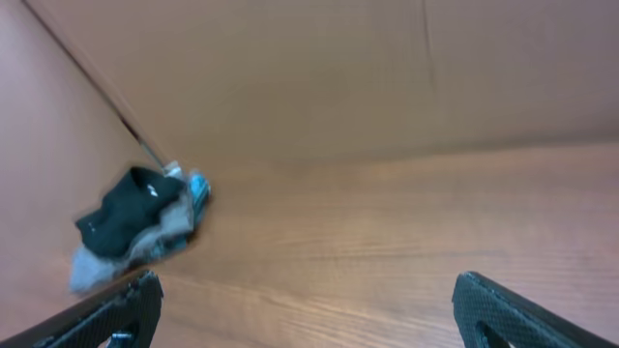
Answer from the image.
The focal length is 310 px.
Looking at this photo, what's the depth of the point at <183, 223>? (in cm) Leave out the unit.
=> 63.5
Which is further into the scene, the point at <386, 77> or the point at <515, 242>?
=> point at <386, 77>
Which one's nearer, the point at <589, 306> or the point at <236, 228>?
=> point at <589, 306>
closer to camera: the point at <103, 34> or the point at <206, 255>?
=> point at <206, 255>
